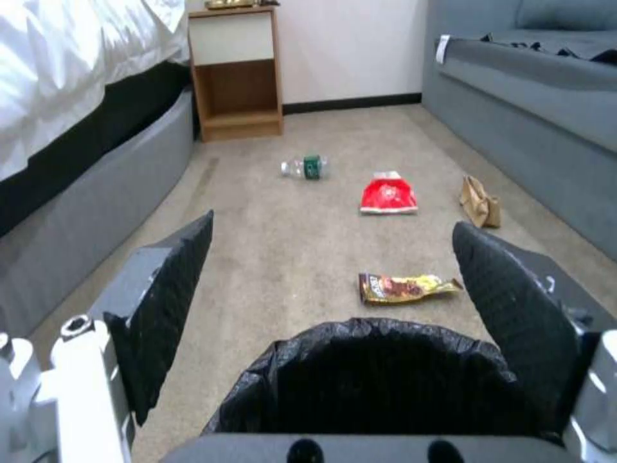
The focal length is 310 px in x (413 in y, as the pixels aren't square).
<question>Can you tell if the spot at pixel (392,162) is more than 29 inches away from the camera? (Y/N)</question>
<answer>Y</answer>
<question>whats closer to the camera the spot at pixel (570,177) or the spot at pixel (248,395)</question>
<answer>The spot at pixel (248,395)</answer>
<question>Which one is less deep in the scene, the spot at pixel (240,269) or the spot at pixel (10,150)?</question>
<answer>The spot at pixel (10,150)</answer>
